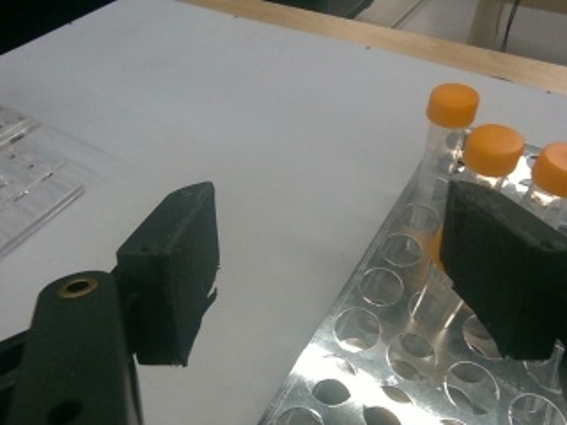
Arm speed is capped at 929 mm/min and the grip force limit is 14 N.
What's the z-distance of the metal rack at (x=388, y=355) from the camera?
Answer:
about 15.0 centimetres
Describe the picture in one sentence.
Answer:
Two dark gripper fingers are above a white table, with orange-capped clear tubes in a shiny metal rack on the right and a clear plastic item on the left.
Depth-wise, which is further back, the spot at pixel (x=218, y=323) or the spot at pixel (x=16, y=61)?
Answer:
the spot at pixel (x=16, y=61)
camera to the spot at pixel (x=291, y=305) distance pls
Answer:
about 24.6 centimetres
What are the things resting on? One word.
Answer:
Table
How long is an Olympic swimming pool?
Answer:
An Olympic swimming pool is 50 metres long.
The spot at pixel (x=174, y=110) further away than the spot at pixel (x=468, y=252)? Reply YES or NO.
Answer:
YES
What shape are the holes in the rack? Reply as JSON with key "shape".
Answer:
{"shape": "round"}
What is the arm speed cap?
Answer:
The arm speed cap is 929 mm/min.
